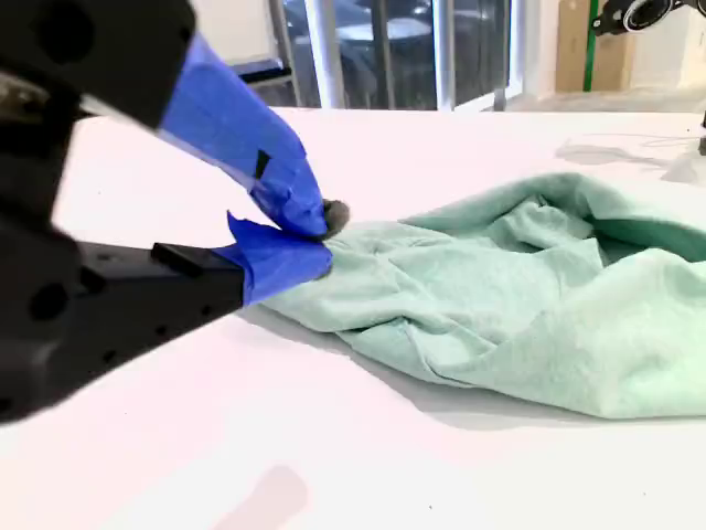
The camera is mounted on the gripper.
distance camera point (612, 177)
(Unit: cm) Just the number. 24.7
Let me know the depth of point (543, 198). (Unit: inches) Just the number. 7.0
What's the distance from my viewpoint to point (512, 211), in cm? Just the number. 18.3
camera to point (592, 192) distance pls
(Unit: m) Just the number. 0.163
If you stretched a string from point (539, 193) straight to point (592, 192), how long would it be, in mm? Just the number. 20
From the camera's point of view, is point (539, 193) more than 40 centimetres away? No.
